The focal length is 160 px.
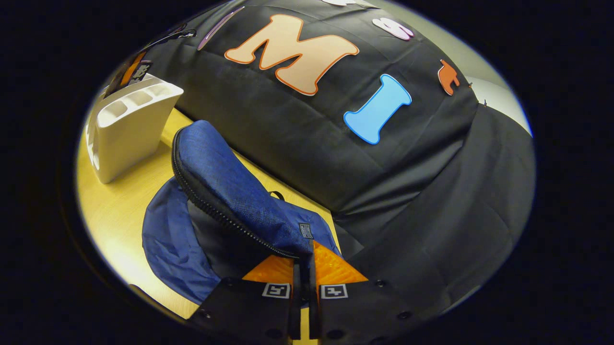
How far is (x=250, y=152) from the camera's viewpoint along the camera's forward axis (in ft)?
1.62

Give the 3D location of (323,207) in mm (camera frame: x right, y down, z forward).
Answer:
(66, 142, 619)

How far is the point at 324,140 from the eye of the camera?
18.57 inches

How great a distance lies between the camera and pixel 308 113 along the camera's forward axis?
42.8cm

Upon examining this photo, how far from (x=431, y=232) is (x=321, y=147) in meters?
0.67

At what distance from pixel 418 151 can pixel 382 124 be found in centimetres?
22.2

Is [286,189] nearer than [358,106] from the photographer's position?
No

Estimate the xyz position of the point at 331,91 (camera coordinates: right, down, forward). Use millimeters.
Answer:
(74, -294, 389)

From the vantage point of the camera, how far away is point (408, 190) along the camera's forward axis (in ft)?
1.91

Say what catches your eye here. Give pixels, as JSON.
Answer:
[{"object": "bookshelf", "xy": [130, 124]}]

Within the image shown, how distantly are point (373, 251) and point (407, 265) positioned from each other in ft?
0.70

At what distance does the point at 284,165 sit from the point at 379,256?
0.68m

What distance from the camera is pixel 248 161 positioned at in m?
0.52

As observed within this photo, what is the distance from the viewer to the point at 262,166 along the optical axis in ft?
1.73

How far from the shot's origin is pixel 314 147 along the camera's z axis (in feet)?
1.59

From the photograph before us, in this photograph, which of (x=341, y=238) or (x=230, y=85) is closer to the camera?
(x=230, y=85)

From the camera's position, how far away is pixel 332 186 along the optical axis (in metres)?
0.56

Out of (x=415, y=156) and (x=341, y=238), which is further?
(x=341, y=238)
